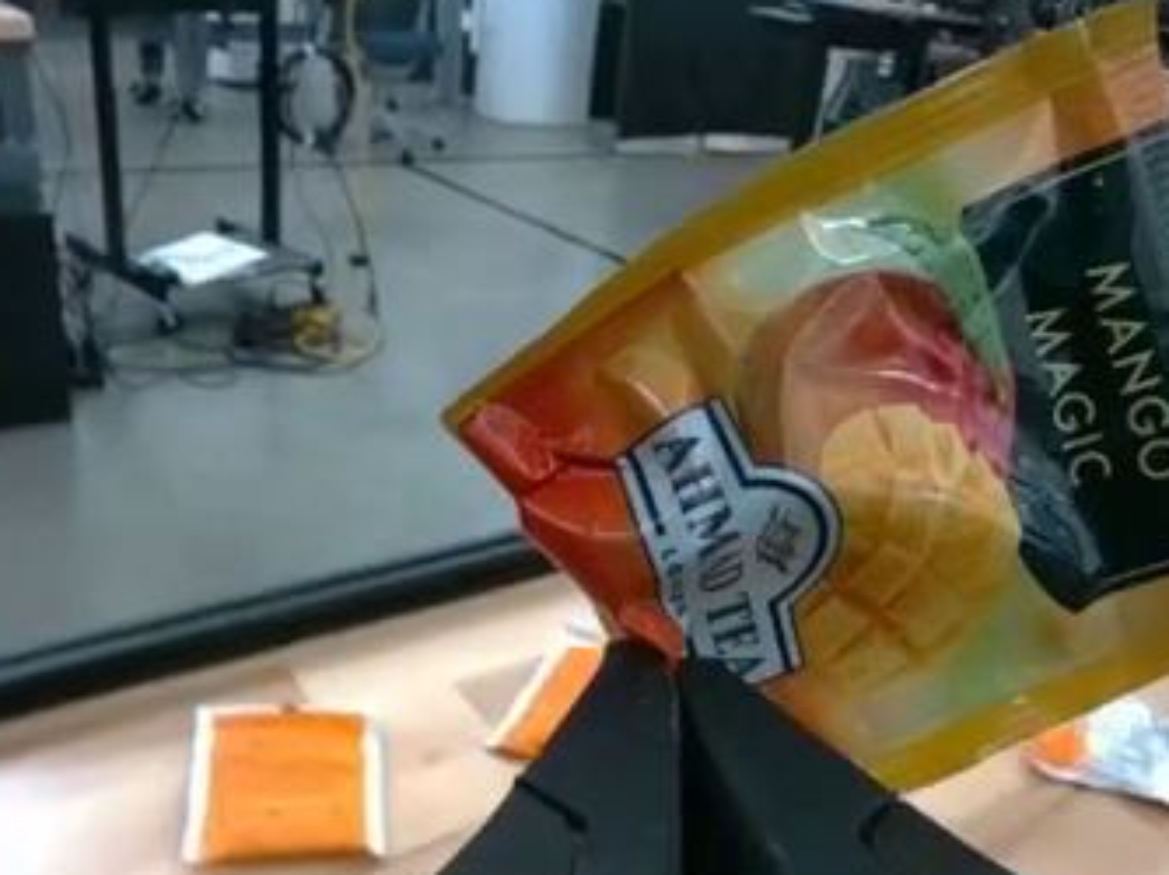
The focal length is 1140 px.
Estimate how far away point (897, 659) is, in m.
0.12
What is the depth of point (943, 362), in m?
0.12
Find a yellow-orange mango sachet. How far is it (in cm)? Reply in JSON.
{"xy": [922, 425], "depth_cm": 11.9}
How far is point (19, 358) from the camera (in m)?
2.65
